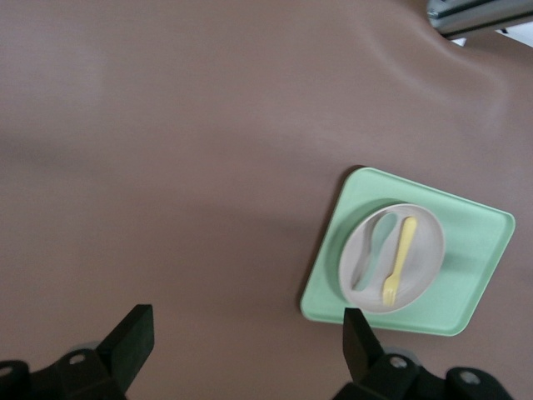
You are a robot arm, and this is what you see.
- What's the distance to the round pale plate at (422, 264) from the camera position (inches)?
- Maybe 22.1 inches.
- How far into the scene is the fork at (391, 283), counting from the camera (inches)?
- About 21.8 inches.
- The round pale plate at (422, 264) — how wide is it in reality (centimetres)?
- It's about 20.0 centimetres across.
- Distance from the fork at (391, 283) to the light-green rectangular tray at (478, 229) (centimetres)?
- 19.9 centimetres or so.
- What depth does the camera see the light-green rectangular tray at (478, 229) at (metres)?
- I'd say 0.589 metres.
